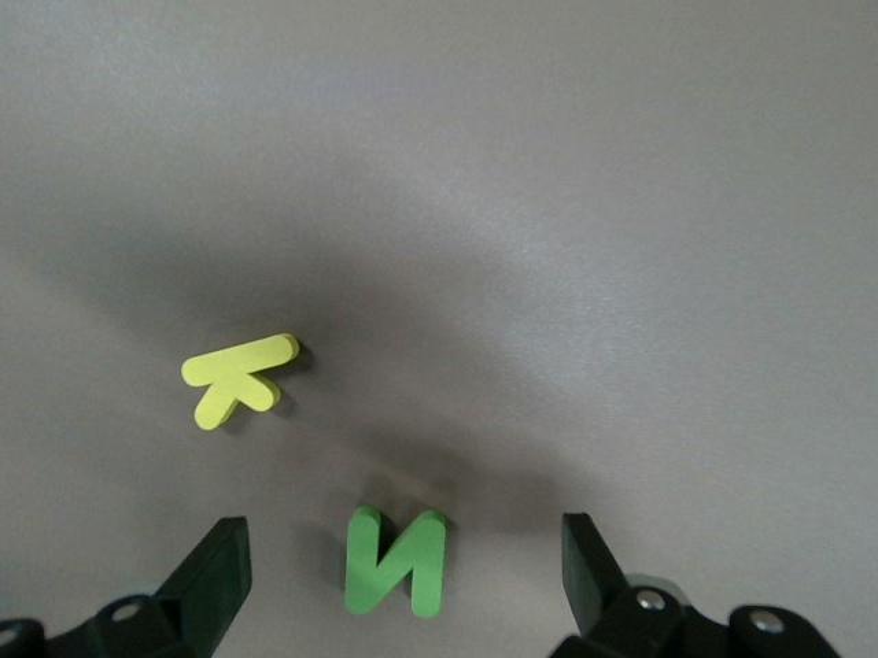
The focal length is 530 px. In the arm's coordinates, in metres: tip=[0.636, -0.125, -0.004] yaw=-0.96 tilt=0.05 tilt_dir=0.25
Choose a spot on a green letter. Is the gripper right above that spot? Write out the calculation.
Green letter: at (419, 549)
Where the gripper would land: (406, 524)
Offset right in the image ≈ 0.004 m
Offset up in the image ≈ -0.004 m
Image right, in the arm's axes = (cos(yaw), sin(yaw)) = (cos(-0.96), sin(-0.96)) = (0.574, -0.819)
Image up, in the arm's axes = (-sin(yaw), cos(yaw)) = (0.819, 0.574)
Move = offset right * image right + offset up * image up = 0.004 * (0.574, -0.819) + (-0.004) * (0.819, 0.574) = (-0.001, -0.006) m
Goal = tip + move = (0.636, -0.125) + (-0.001, -0.006) = (0.635, -0.131) m
Distance to move = sqrt((-0.001)^2 + (-0.006)^2) = 0.006 m
Lined up (within 0.02 m)? 0.006 < 0.02, so yes
